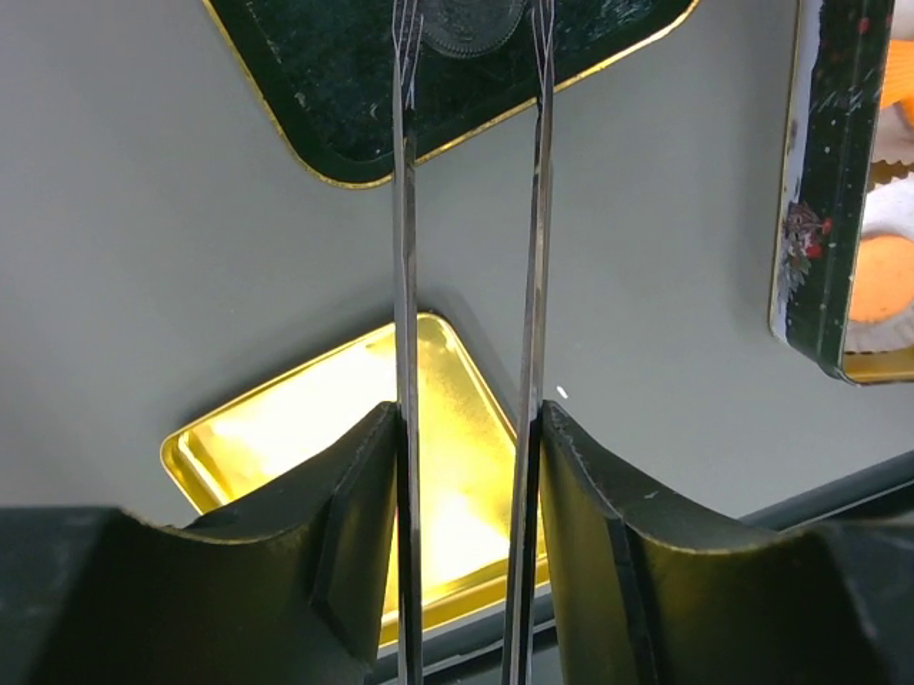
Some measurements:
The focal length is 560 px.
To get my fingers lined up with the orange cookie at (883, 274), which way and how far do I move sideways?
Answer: 18.9 cm right
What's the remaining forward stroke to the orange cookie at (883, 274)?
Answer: 10.7 cm
